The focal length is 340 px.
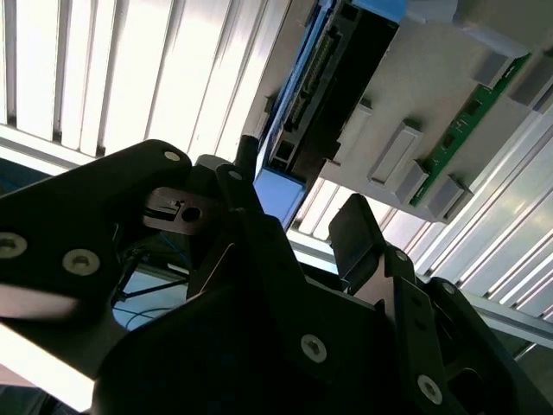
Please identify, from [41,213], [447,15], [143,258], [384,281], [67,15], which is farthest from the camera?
[143,258]

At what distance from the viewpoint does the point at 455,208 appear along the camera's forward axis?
11.55 inches

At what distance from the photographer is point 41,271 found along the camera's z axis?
0.196 ft

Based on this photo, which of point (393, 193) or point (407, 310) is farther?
point (393, 193)

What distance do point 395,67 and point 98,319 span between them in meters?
0.26

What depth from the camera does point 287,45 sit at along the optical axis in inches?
9.99

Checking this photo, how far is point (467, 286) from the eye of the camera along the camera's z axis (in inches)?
14.85

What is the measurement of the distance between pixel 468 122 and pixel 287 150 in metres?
0.19

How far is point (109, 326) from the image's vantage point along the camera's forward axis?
0.07 meters

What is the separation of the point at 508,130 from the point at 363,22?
230 mm

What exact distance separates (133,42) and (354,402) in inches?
11.29

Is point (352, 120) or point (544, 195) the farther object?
point (544, 195)

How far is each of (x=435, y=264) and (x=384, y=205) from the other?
9.9 cm

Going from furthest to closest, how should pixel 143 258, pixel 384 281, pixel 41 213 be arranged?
pixel 143 258
pixel 384 281
pixel 41 213

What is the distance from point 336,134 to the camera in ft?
0.44

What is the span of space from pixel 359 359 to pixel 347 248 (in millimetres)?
68

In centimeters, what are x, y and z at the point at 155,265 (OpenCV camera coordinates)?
(-45.4, 22.6, 129.4)

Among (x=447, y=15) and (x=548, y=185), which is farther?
(x=548, y=185)

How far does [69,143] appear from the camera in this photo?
31.1cm

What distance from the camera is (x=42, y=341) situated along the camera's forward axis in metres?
0.06

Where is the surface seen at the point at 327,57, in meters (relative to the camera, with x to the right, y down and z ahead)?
(0.019, -0.053, 0.122)

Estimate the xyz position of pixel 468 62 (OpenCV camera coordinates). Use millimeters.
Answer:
(143, -107, 251)

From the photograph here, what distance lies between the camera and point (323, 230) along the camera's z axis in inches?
13.65
